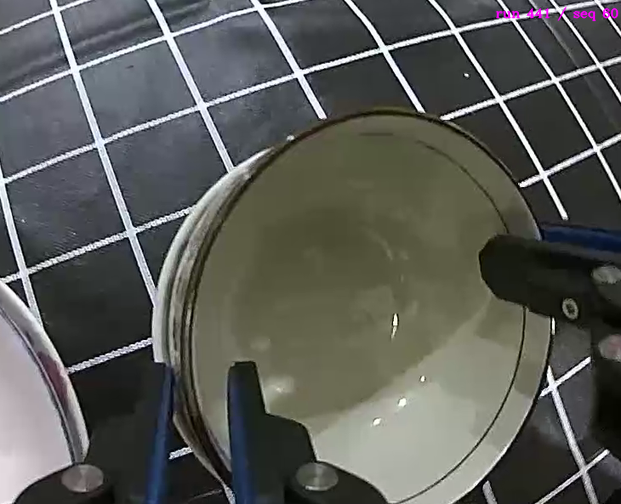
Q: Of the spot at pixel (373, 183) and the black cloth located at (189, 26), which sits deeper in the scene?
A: the black cloth located at (189, 26)
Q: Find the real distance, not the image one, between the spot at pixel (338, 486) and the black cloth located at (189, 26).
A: around 24.1 centimeters
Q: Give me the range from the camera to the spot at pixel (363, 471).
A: around 14.5 centimeters
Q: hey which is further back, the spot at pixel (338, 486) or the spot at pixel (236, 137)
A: the spot at pixel (236, 137)
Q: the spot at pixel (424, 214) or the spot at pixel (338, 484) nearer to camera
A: the spot at pixel (338, 484)
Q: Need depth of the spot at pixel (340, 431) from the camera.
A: around 15.3 centimeters
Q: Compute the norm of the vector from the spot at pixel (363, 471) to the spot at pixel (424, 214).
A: around 7.7 centimeters
